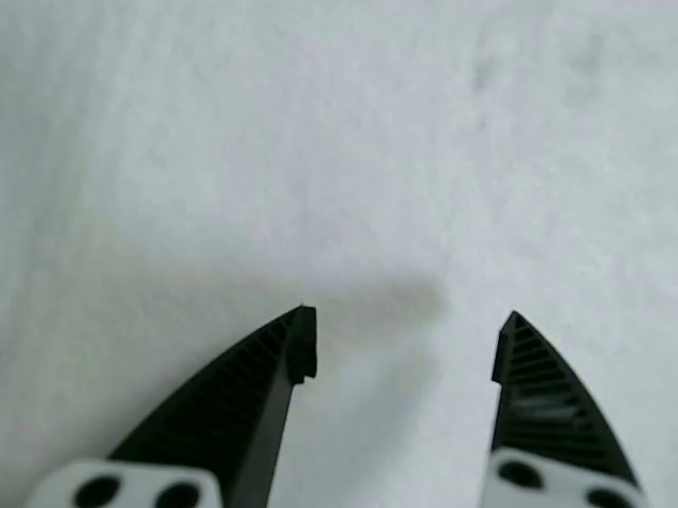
Need depth of the spot at pixel (x=568, y=383) from the camera. Answer in centimetres.
Answer: 9.9
What's the camera depth reading for the spot at pixel (x=262, y=206)? Answer in centimetres.
Answer: 14.5
Can you tell how far the spot at pixel (x=659, y=64) is from the camera? Answer in centimetres.
Answer: 15.4
